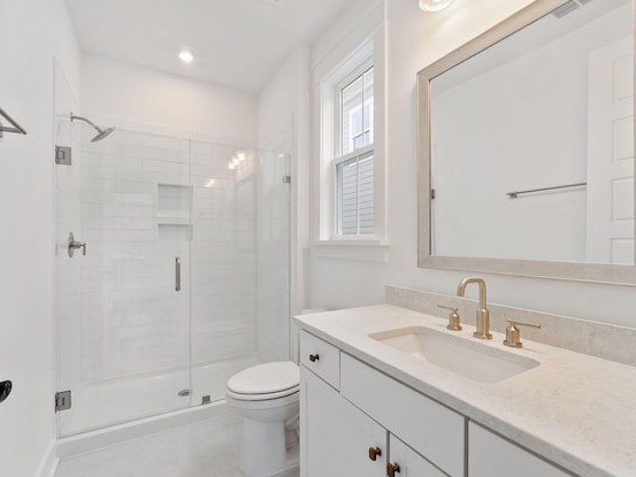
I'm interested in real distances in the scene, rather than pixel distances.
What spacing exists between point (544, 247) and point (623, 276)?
0.20 metres

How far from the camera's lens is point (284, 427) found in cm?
178

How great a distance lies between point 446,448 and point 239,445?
61.7 inches

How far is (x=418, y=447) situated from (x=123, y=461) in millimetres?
1762

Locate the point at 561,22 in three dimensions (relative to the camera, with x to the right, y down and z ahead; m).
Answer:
(0.76, -0.68, 1.00)

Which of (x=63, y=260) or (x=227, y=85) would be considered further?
(x=227, y=85)

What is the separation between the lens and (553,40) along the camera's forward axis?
40.1 inches

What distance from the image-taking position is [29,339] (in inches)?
53.3

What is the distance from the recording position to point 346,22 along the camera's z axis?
198cm

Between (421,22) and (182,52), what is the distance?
1890mm

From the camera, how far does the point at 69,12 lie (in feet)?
6.55

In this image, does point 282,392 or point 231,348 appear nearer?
point 282,392

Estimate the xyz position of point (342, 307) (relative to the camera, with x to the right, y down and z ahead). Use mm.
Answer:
(152, 443, 2006)

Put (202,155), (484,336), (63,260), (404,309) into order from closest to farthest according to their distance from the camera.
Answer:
1. (484,336)
2. (404,309)
3. (63,260)
4. (202,155)

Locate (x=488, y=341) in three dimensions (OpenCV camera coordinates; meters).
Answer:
(0.54, 0.33, 1.01)

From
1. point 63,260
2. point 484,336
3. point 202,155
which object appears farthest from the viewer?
point 202,155

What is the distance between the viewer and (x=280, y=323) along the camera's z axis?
2.58 m

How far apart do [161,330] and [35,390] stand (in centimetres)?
115

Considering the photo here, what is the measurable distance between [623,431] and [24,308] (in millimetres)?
1933

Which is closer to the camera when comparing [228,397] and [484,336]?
[484,336]

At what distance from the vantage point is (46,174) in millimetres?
1606

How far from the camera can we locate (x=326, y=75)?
2.17 metres

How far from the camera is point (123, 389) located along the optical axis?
233 cm
